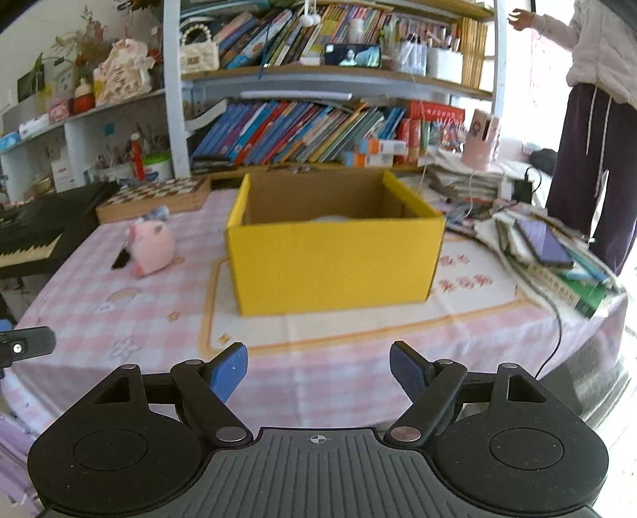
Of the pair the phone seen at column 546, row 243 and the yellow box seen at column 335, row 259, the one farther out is the phone.
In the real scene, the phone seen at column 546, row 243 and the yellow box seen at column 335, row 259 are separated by 393 millimeters, point to point.
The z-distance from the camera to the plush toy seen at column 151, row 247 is 392 millimeters.
